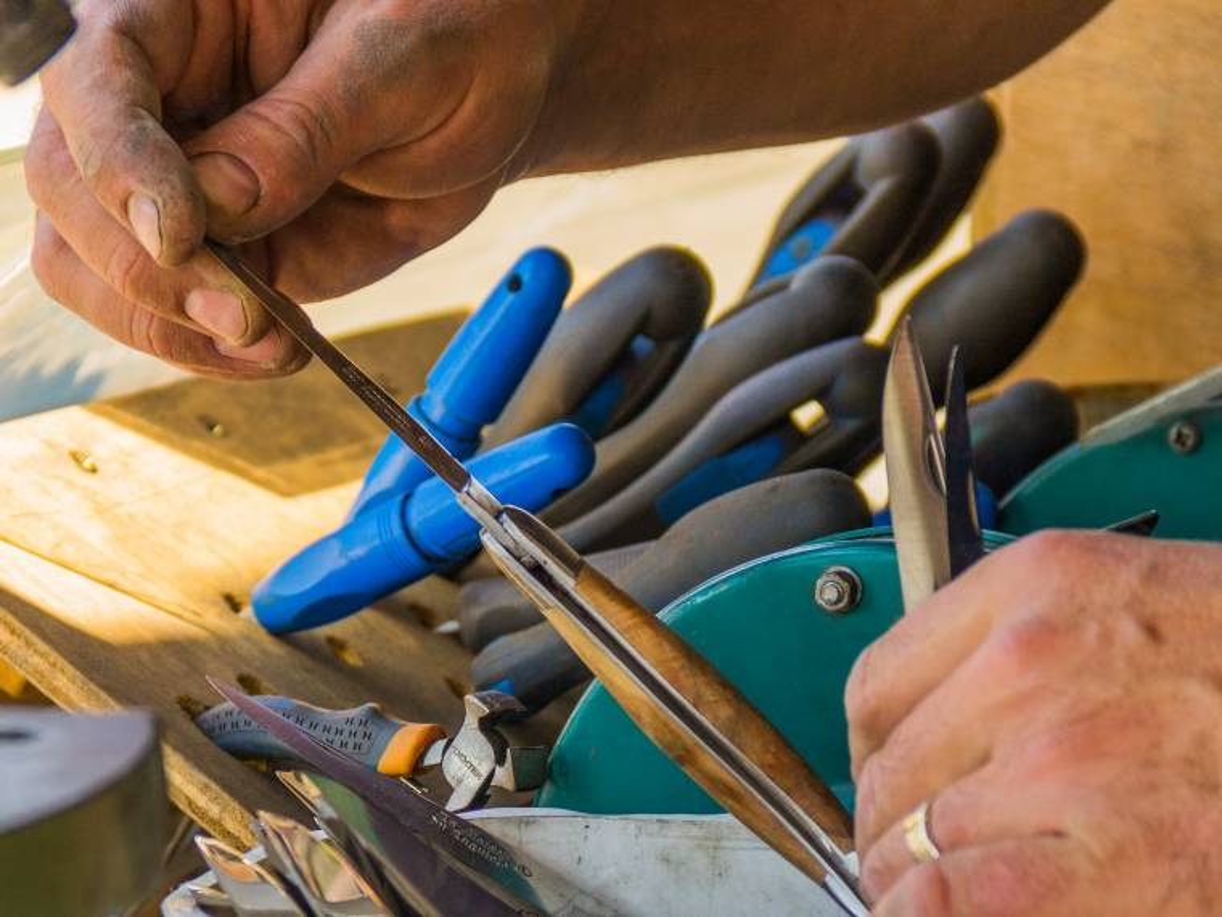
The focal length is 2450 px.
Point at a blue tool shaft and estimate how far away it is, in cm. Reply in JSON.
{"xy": [412, 533], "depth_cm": 71.3}
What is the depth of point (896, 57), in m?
0.823
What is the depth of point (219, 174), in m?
0.583
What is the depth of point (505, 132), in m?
0.666
